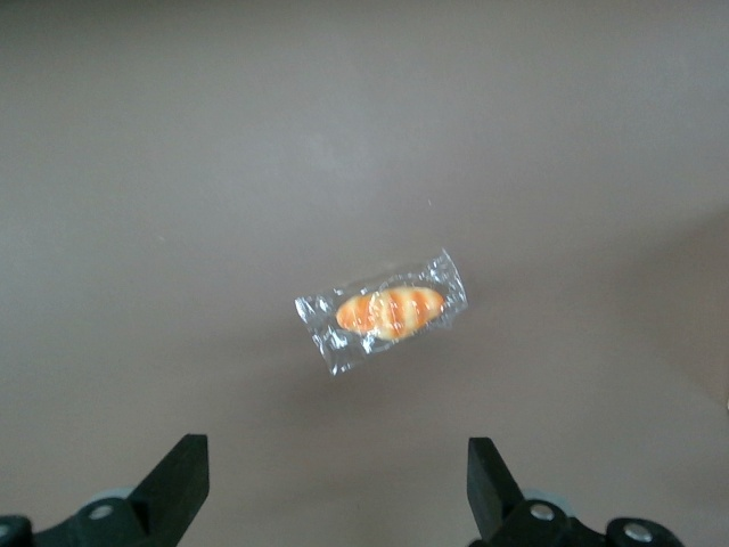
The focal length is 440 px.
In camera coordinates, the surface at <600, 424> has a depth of 615 millimetres.
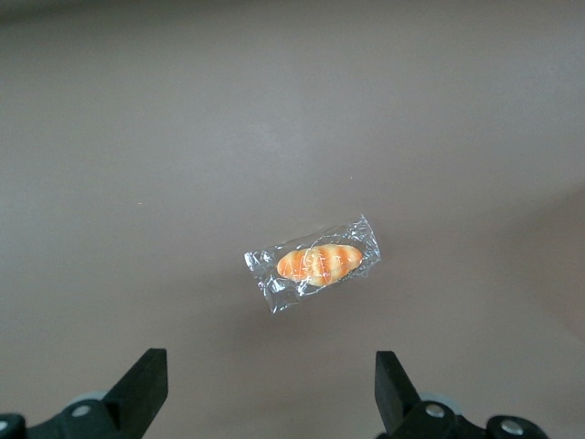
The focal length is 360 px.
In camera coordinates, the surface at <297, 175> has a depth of 559 millimetres.
